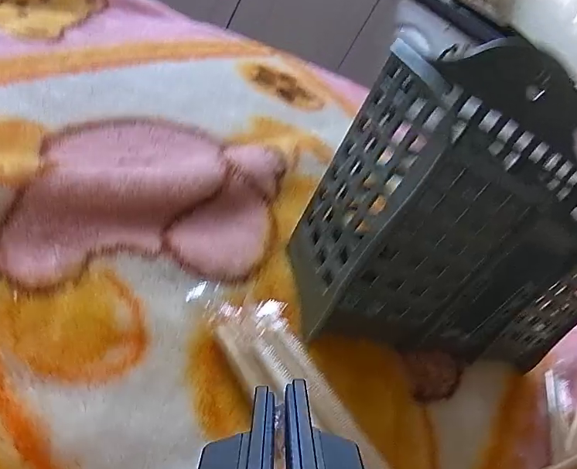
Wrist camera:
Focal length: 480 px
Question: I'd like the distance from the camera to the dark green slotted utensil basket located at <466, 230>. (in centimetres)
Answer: 18.5 cm

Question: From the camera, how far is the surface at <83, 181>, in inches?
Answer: 8.2 in

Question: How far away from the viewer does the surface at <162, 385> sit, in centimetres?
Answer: 16.1 cm

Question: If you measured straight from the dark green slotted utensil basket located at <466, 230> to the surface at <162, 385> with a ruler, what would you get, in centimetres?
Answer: 13.3 cm

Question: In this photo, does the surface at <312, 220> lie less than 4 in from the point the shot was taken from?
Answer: no

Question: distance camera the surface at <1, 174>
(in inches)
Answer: 7.4 in

